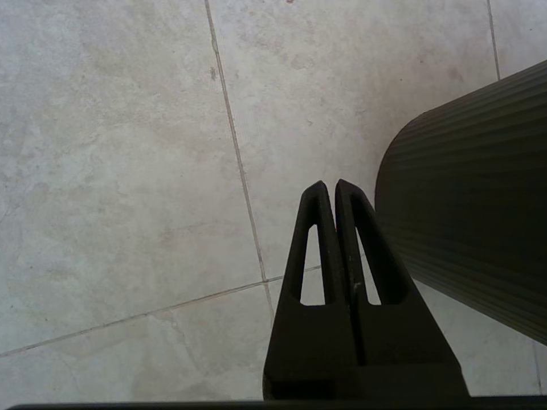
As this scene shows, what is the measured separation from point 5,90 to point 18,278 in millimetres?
147

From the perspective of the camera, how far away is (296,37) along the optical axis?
1.156ft

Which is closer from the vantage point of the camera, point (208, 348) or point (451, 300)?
point (208, 348)

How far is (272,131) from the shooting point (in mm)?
351

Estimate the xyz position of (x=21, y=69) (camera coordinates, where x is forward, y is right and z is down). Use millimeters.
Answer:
(301, -194, -105)

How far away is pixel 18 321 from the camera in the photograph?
1.011ft

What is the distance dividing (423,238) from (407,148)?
8.9 cm

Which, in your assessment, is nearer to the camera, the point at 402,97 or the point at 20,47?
the point at 20,47

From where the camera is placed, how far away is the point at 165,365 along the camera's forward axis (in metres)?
0.336

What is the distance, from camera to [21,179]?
11.97 inches

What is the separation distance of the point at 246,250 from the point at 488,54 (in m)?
0.343

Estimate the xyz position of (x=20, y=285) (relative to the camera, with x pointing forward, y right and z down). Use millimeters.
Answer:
(307, -201, 64)

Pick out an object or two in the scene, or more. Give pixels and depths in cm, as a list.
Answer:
- bin (480, 205): 21.8 cm

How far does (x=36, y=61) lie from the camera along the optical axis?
30.3 cm

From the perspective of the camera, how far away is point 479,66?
15.72 inches

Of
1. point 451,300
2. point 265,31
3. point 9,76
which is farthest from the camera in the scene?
point 451,300

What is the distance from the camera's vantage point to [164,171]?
1.083 ft

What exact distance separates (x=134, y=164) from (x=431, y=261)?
258 millimetres
